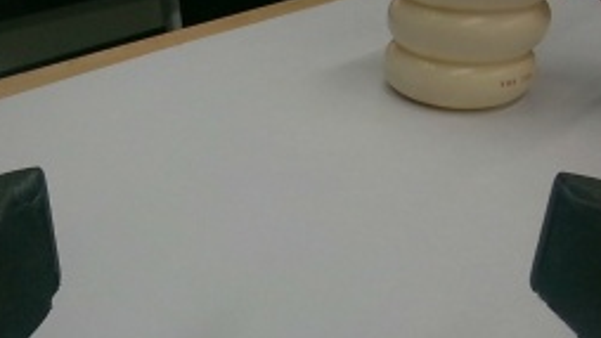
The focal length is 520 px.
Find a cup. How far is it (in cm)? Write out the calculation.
Position in the image: (469, 15)
Endpoints: (388, 13), (547, 22)
Span in the image = sqrt((547 - 388)^2 + (22 - 13)^2) = 159 px
Physical span: about 9.7 cm
Depth = focal length * physical span / span in the image = 520 * 9.7 / 159 = 31.7 cm
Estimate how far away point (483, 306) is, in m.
0.209
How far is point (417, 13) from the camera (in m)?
0.328
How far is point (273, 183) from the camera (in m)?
0.288
